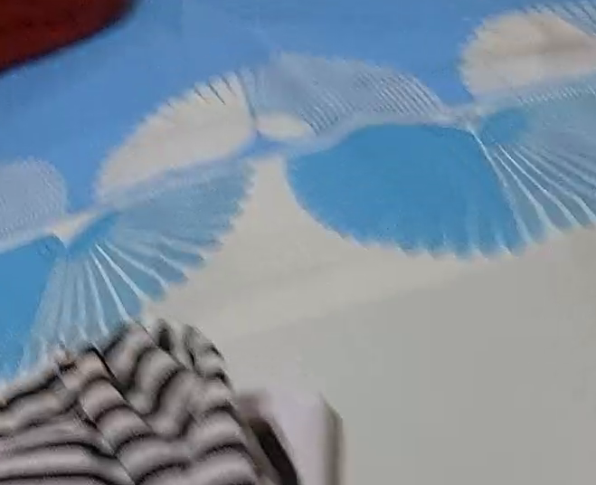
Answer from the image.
What is the distance between the camera and the spot at (388, 179)? Answer in a sentence. In this image, the depth of the spot at (388, 179) is roughly 421 mm.
nearer the camera? the spot at (516, 393) or the spot at (18, 75)
Answer in a sentence. Measured from the camera, the closer of the spot at (516, 393) and the spot at (18, 75) is the spot at (516, 393).
Distance of the spot at (93, 46) from the lens? Answer in a sentence. The distance between the lens and the spot at (93, 46) is 808 mm.
please estimate depth for the spot at (170, 118)
Answer in a sentence. In this image, the depth of the spot at (170, 118) is roughly 576 mm.
